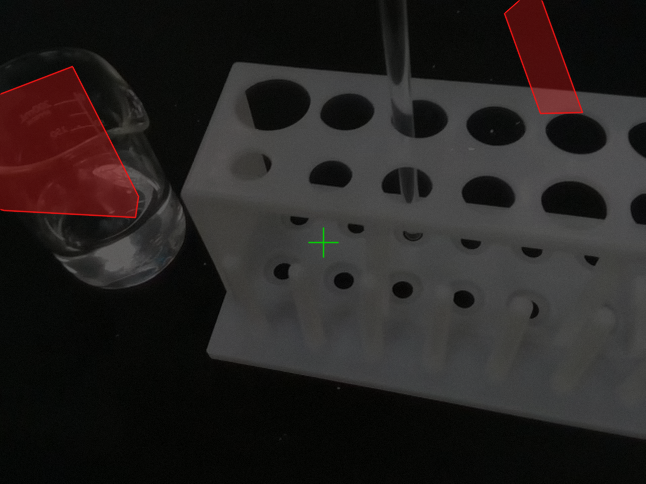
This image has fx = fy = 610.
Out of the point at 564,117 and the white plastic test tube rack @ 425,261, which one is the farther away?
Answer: The white plastic test tube rack @ 425,261
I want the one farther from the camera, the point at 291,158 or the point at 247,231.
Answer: The point at 247,231
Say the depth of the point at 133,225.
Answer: 0.279 m
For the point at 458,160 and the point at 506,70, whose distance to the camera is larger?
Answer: The point at 506,70
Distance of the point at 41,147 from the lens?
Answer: 0.289 m
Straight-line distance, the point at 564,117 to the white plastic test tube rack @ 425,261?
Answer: 0.094 m
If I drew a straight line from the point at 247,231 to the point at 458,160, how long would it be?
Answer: 0.111 m
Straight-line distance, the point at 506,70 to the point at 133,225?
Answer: 0.231 m
